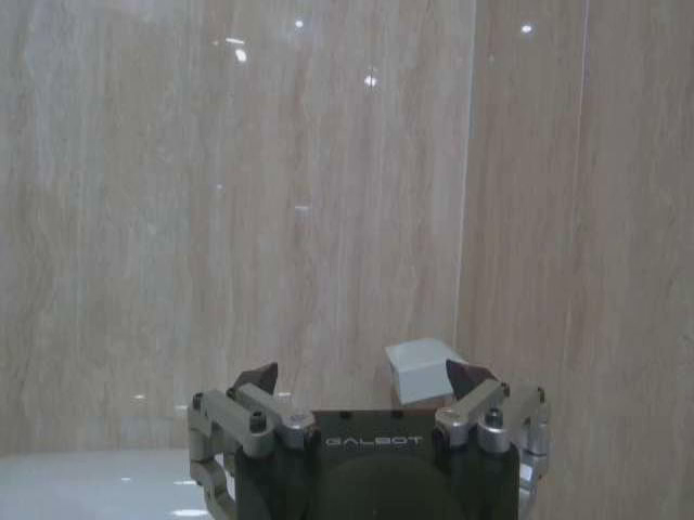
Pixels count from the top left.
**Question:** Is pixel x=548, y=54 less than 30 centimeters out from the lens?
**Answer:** no

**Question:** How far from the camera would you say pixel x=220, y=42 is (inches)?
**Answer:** about 20.8 inches

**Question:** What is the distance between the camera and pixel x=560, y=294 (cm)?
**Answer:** about 41.3 centimeters

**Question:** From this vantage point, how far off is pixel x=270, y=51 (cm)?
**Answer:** about 53.8 centimeters

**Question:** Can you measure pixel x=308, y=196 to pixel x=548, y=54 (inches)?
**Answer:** about 13.8 inches

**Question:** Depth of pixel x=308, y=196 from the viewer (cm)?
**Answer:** about 53.3 centimeters

